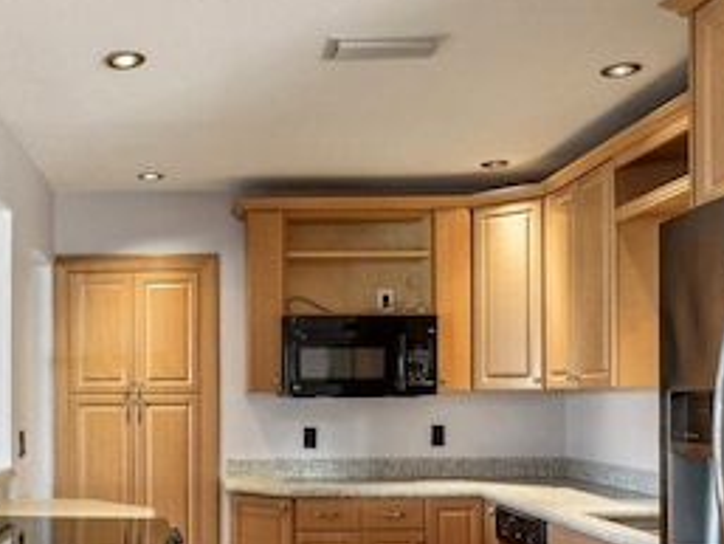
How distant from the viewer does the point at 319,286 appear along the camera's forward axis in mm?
4664

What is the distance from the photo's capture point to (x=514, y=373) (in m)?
4.38

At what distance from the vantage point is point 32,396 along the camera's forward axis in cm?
430

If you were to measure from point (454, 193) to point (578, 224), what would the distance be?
972mm

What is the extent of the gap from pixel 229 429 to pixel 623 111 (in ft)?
7.57

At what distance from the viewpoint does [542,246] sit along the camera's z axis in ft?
14.2

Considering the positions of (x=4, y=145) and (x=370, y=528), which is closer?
(x=4, y=145)

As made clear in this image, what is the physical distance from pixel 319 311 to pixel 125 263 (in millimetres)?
1037

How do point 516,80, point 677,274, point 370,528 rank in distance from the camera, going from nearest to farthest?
point 677,274, point 516,80, point 370,528

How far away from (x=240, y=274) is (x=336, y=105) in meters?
1.52

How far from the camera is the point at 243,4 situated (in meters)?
2.48

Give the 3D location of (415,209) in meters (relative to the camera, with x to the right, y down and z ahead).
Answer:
(0.23, -0.28, 4.53)

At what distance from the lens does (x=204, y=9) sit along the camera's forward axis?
2488 millimetres

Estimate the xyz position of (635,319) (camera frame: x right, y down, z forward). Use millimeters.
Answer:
(993, 203, 3642)

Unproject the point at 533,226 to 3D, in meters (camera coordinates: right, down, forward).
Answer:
(0.75, -0.18, 4.39)

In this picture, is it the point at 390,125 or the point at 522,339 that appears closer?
the point at 390,125

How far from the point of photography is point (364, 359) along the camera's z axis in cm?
441

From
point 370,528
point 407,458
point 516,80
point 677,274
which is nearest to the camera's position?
point 677,274

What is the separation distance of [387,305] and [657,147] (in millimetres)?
1651

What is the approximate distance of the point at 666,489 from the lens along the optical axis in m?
2.12

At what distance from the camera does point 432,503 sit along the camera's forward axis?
13.4ft

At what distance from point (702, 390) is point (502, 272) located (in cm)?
250

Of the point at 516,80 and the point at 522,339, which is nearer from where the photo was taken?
the point at 516,80
